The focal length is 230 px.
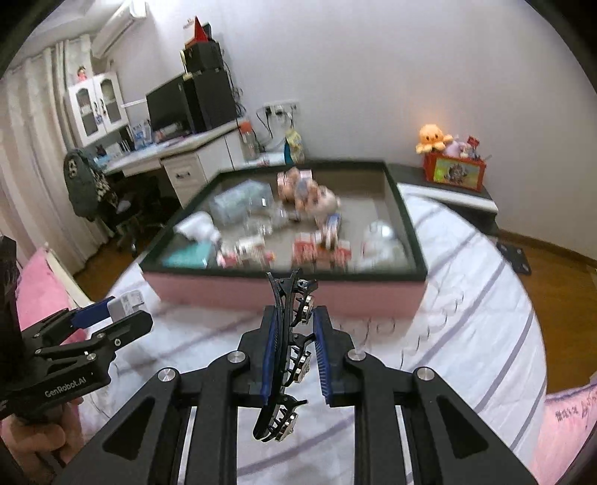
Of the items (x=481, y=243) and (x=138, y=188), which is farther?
(x=138, y=188)

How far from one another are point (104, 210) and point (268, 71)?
157.9 centimetres

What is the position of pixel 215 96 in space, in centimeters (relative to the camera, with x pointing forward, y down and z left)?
(105.1, -93.1, 46.0)

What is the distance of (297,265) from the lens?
7.57 inches

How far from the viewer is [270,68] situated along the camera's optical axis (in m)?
1.031

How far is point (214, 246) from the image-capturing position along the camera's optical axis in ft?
0.802

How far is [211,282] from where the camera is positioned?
0.195m

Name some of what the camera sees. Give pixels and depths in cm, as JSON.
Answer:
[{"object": "orange plush", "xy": [431, 138], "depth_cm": 86.9}, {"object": "pink box", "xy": [261, 295], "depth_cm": 19.3}, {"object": "black toothed hair clip", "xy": [286, 336], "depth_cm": 10.2}]

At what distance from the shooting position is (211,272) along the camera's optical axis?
188 millimetres

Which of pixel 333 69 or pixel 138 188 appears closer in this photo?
pixel 333 69

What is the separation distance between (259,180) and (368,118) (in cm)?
107.1

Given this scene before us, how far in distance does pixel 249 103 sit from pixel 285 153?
476mm

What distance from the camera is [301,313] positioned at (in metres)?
0.112

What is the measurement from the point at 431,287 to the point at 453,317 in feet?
0.133

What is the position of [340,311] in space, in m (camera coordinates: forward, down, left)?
(0.189, 0.047, -0.039)

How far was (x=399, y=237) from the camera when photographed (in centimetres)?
23.1

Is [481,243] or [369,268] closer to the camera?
[369,268]

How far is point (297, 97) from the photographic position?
1131 millimetres
